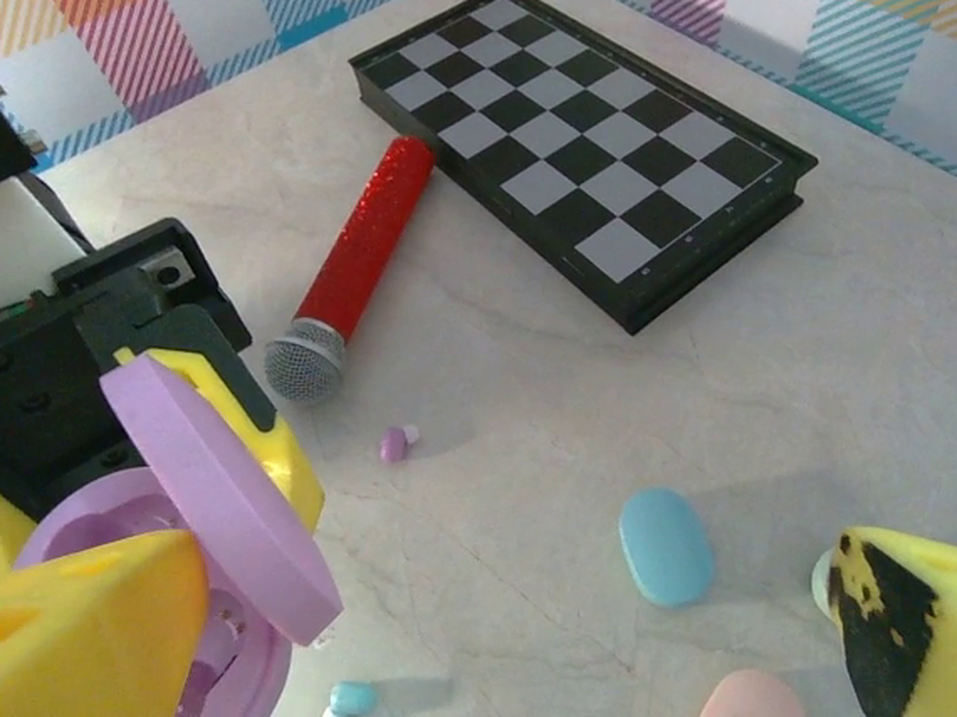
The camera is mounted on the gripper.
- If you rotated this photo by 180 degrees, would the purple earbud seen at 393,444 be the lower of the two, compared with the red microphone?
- No
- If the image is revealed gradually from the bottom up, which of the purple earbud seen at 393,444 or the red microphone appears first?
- The purple earbud
